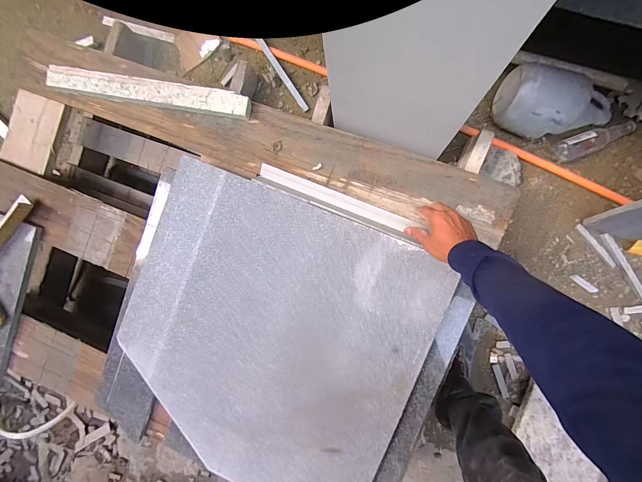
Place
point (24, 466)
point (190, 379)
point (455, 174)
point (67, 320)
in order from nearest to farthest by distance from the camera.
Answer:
point (455, 174) → point (190, 379) → point (67, 320) → point (24, 466)

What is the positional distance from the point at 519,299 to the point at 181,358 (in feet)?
2.112

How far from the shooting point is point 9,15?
932 mm

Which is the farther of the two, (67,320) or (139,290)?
(67,320)

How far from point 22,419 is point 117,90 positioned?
140.5cm

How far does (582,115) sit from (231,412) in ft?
3.395

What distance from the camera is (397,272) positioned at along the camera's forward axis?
1.850ft

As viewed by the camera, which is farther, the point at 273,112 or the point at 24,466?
the point at 24,466

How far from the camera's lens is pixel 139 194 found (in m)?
0.833

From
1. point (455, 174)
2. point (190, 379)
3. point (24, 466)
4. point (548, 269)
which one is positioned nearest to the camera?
point (455, 174)

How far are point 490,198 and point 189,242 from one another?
0.614 metres

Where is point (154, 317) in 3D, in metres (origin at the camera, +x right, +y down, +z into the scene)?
(-0.367, 0.168, 0.646)

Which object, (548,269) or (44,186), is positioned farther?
(548,269)

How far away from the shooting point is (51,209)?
0.708m

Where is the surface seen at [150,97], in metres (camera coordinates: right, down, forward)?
(-0.365, -0.308, 0.627)

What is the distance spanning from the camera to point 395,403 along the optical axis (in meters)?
0.575

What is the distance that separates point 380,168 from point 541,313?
379mm

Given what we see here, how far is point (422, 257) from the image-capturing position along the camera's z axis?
553mm

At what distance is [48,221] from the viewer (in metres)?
0.719

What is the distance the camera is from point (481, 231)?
1.866ft

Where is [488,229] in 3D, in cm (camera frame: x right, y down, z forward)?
(32.4, -2.2, 56.6)

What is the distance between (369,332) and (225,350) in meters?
0.307

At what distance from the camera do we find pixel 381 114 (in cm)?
67.5
